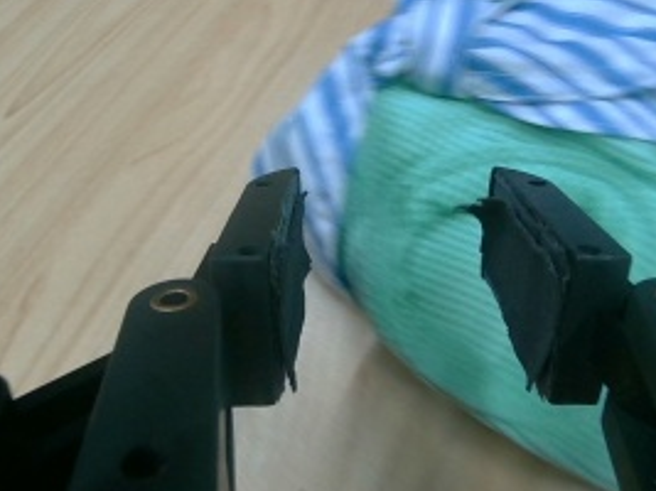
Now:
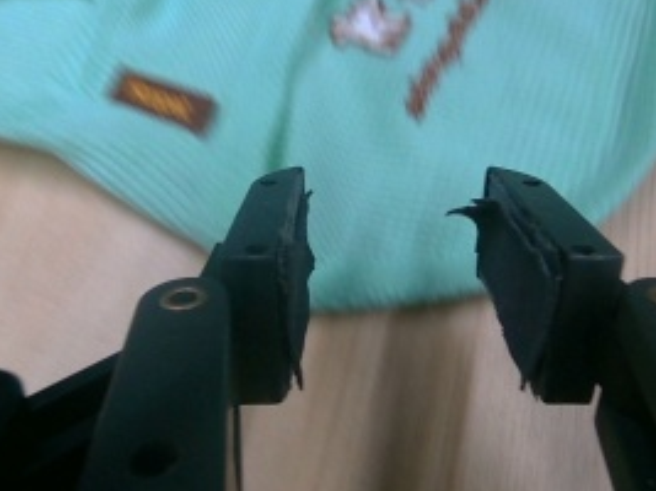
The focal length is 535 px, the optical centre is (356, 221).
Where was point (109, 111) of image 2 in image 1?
out of view
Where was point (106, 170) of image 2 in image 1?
out of view
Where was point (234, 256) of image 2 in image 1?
on the gripper
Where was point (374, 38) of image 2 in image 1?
out of view
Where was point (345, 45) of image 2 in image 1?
out of view
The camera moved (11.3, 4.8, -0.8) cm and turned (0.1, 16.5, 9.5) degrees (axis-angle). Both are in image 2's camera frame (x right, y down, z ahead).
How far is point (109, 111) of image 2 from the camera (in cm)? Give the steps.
In image 1: out of view, so can't triangulate
Depth by eye ≈ 14.0 cm
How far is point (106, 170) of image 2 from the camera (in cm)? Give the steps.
In image 1: out of view, so can't triangulate
Depth by eye ≈ 13.2 cm
